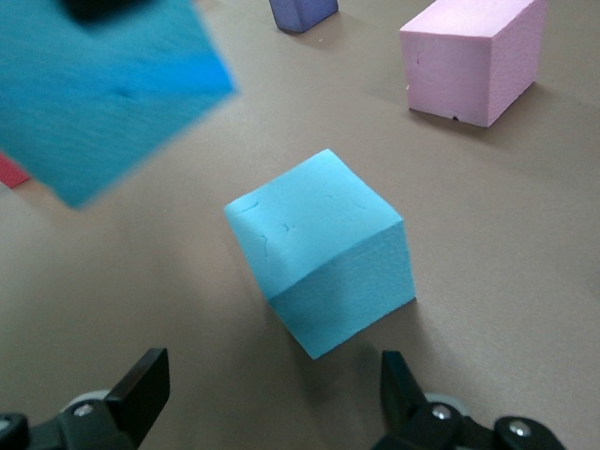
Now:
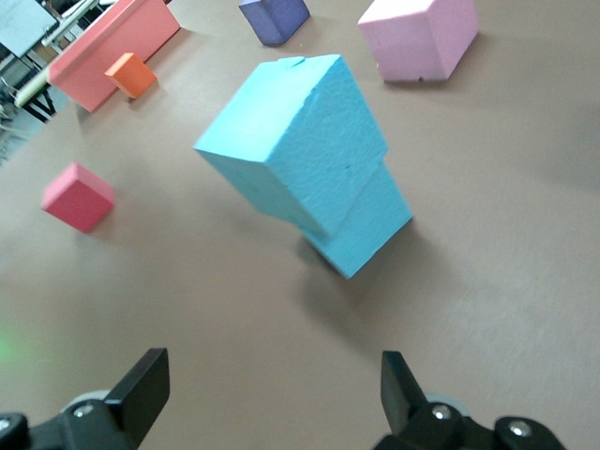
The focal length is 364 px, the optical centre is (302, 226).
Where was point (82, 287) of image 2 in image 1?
out of view
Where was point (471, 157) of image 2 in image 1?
[504, 237]
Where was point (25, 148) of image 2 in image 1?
out of view
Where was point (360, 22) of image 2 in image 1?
[403, 29]
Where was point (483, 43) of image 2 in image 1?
[537, 97]
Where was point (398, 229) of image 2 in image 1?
[392, 310]
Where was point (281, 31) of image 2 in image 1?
[302, 18]
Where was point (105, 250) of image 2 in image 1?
[26, 217]
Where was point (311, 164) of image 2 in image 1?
moved
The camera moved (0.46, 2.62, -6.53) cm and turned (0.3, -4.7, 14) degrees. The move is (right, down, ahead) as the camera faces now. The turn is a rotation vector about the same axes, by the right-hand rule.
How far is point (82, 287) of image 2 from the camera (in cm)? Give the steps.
In image 1: out of view, so can't triangulate
Depth by eye ~ 42.3 cm
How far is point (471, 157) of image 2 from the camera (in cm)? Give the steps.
In image 1: (504, 237)
Lens distortion: small
With the camera's turn undone = (504, 237) rotated by (-0.3, 4.7, -14) degrees = (541, 184)
Parallax in x = 541 - 471 = 70 px
Pixels from centre = 541 - 302 = 239 px
Depth = (focal length * move right - pixels from centre * move ahead) / parallax = (364 * 0.46 - 239 * (-6.53)) / 70 = (167.44 - (-1560.67)) / 70 = 1728.11 / 70 = 24.7 cm
